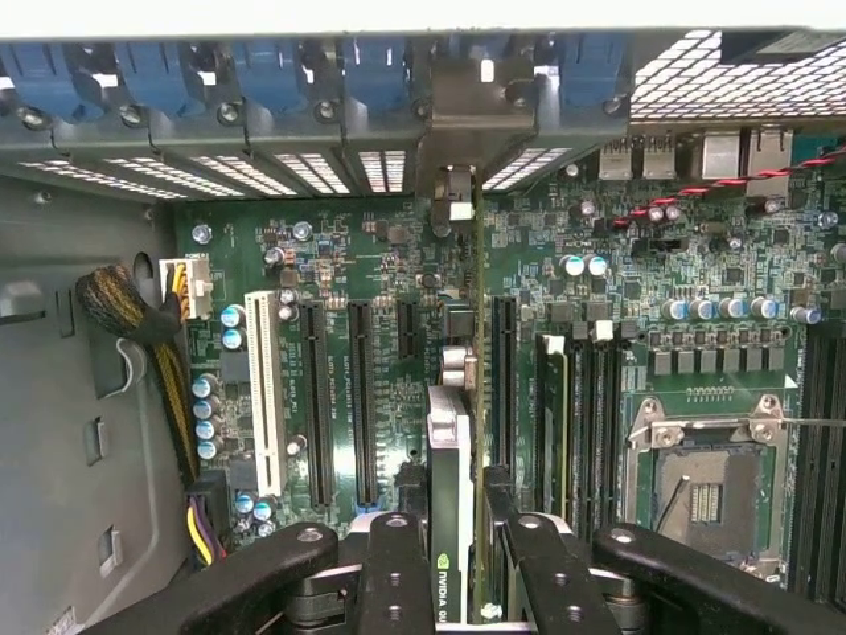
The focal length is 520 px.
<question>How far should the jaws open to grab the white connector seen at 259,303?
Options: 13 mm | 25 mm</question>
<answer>13 mm</answer>
